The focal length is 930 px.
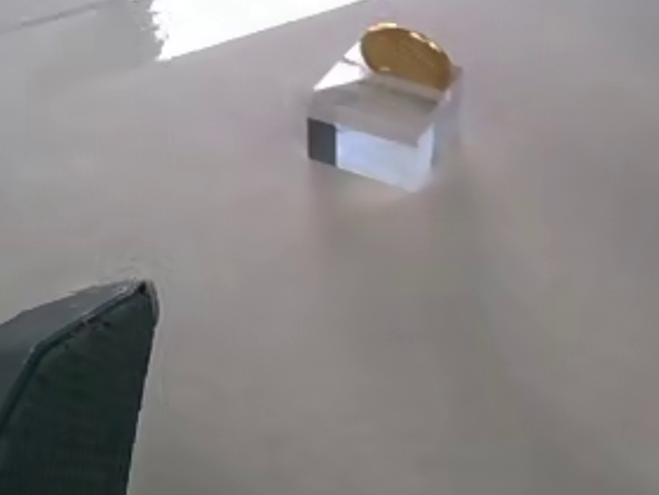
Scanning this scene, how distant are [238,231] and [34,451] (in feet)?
0.417

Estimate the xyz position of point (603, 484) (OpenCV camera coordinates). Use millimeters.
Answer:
(44, 38, 146)

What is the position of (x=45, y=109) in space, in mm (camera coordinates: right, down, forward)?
(-68, -33, 227)

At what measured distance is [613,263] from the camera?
18.8 centimetres

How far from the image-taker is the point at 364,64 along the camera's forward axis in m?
0.214

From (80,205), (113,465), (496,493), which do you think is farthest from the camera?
(80,205)

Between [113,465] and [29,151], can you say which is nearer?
[113,465]

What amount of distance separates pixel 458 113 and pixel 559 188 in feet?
0.103

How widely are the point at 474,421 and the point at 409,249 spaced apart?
4.6cm

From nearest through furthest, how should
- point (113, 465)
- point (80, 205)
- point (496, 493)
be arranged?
1. point (113, 465)
2. point (496, 493)
3. point (80, 205)

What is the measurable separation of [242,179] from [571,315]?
79mm

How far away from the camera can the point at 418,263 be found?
190 mm

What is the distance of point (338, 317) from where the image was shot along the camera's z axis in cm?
17.8

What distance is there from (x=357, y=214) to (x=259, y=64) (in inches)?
2.48

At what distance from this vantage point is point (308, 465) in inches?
5.91

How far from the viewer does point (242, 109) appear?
0.229 metres

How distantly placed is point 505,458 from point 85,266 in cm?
9.1

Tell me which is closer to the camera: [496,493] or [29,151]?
[496,493]

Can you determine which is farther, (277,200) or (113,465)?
(277,200)

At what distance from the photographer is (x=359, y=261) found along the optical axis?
7.47 inches

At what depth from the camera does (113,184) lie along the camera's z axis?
0.678ft

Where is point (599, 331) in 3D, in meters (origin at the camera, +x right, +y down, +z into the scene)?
(0.052, 0.016, 0.174)

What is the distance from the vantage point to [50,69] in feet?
0.786
